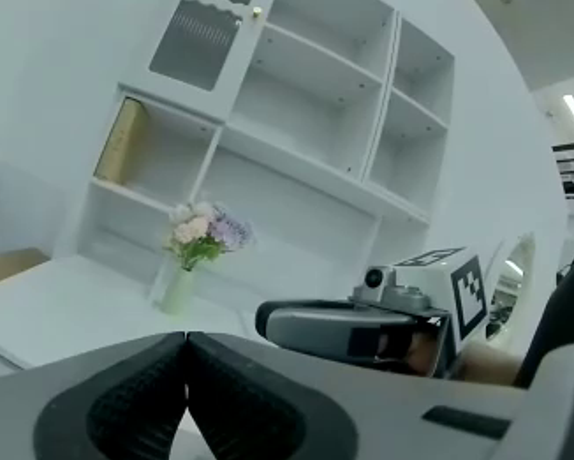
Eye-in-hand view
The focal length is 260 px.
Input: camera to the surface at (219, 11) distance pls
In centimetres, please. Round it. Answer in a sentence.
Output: The depth is 59 cm.
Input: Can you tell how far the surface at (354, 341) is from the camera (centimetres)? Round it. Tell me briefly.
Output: Around 19 cm.
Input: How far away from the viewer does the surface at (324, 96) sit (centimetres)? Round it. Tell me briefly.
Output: Estimated at 97 cm.
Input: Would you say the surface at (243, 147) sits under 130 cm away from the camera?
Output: yes
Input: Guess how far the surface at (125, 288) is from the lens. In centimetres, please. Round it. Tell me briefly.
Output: Estimated at 62 cm.
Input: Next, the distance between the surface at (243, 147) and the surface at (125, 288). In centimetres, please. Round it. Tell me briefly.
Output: Around 54 cm.
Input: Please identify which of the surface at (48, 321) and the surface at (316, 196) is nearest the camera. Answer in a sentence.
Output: It looks like the surface at (48, 321) is nearer.
